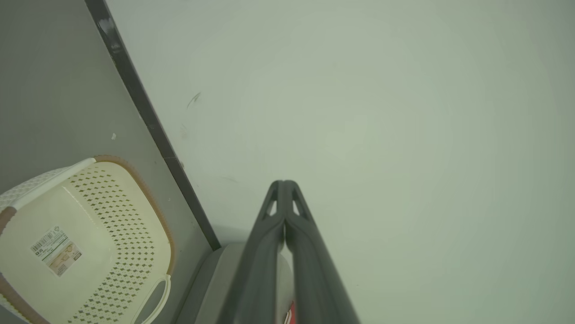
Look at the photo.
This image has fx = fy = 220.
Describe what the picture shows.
A gripper with its fingers together points toward a pale wall with a dark strip along its edge, and a cream perforated container with a label sits on the grey floor to the left.
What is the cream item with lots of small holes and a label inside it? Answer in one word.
Basket
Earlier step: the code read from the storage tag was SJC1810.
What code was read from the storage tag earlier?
The code read from the storage tag was SJC1810.
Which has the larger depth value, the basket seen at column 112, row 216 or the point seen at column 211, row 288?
Of the basket seen at column 112, row 216 and the point seen at column 211, row 288, the one with the larger depth is the point seen at column 211, row 288.
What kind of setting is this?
Indoors, beside a plain pale wall
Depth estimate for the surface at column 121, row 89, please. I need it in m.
The distance from the camera to the surface at column 121, row 89 is 0.531 meters.
